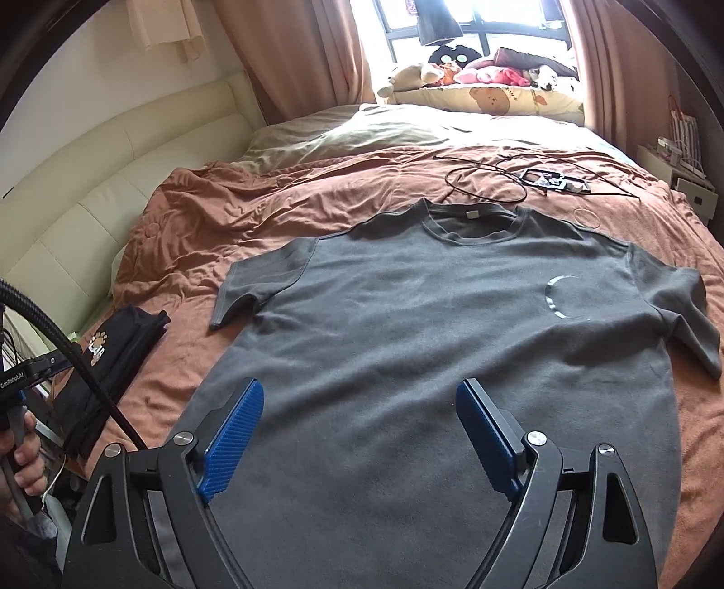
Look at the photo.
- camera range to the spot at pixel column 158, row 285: 0.62 meters
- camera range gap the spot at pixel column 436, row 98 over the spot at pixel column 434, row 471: 0.97 meters
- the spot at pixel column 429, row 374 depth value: 0.31 meters
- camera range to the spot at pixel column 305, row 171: 0.89 meters
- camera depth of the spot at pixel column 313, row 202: 0.67 meters
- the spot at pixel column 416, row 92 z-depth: 1.20 meters
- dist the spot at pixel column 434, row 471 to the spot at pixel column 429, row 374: 0.11 meters
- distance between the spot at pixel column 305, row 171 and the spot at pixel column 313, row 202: 0.30 meters
